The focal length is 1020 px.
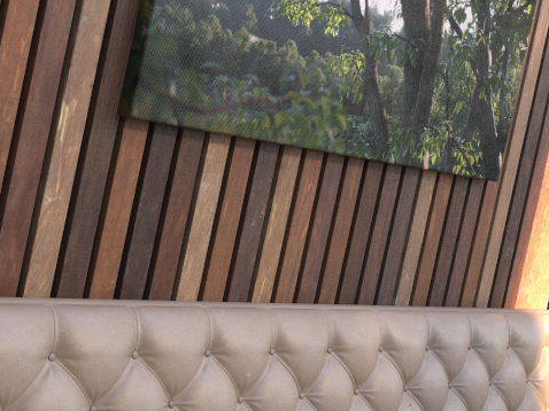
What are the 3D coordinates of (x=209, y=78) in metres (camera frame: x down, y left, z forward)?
(-0.36, 0.18, 2.88)

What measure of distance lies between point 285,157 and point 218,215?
29 cm

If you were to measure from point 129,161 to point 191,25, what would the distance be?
41cm

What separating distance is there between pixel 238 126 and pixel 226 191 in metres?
0.22

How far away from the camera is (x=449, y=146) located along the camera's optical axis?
3594 mm

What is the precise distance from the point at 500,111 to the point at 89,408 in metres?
1.90

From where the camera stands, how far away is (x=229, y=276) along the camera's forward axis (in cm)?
318

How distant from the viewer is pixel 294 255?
10.9 ft

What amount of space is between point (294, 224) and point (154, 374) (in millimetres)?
744

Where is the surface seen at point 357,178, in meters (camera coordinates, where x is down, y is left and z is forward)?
(-0.09, -0.28, 3.42)

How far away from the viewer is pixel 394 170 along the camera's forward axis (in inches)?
139

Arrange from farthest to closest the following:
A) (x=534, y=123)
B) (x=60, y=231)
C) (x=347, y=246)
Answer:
1. (x=534, y=123)
2. (x=347, y=246)
3. (x=60, y=231)

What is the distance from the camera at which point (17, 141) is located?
2.64m

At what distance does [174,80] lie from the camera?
280 cm

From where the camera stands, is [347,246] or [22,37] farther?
[347,246]

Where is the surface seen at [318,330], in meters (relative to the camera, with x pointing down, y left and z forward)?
(0.38, -0.14, 3.17)

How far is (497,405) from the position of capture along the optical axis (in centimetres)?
373

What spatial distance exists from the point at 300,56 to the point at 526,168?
1378 mm

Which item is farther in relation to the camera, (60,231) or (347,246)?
(347,246)

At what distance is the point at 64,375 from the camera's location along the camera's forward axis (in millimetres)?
2598

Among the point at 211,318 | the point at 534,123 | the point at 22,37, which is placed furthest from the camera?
the point at 534,123

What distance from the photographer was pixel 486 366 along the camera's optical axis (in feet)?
12.2

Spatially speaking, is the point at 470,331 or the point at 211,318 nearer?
the point at 211,318
